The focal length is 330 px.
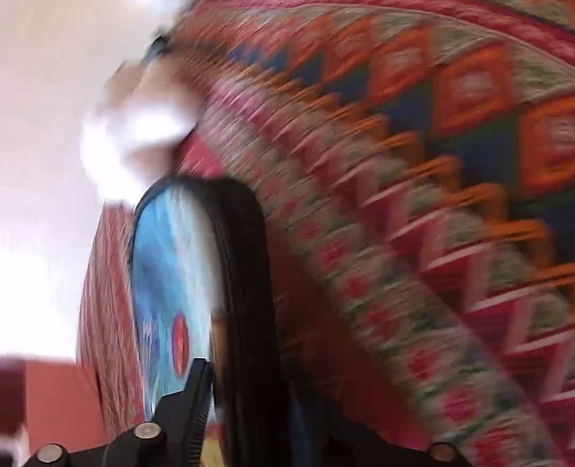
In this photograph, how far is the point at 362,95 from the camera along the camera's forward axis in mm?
131

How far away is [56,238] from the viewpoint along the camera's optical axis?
70.0 centimetres

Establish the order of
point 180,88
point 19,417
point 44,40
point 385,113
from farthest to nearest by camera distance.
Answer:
1. point 19,417
2. point 44,40
3. point 180,88
4. point 385,113

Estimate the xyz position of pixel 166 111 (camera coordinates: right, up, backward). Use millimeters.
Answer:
(-99, 109, -255)

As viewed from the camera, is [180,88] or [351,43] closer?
[351,43]

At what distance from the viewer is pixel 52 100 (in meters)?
0.52

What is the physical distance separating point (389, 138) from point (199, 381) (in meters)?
0.11

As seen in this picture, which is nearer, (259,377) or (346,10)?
(259,377)

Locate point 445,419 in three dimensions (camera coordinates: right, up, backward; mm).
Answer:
(49, -52, -78)

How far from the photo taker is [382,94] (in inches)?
4.81

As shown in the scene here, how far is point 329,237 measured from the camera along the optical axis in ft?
0.43

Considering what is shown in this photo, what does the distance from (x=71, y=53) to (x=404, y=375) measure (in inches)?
29.03

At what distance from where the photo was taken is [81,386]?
1.328ft

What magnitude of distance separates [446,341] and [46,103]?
2.506ft

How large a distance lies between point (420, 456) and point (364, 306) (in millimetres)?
56

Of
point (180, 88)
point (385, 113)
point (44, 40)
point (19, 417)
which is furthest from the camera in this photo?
point (19, 417)

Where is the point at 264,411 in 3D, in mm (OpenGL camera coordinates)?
(-6, -57, -94)

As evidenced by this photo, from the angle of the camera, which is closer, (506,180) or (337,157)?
(506,180)

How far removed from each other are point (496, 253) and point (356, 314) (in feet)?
0.17

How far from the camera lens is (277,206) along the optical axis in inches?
6.23

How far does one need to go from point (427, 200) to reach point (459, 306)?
0.04 m

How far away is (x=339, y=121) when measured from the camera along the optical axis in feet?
0.45

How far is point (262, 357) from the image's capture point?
0.10 metres
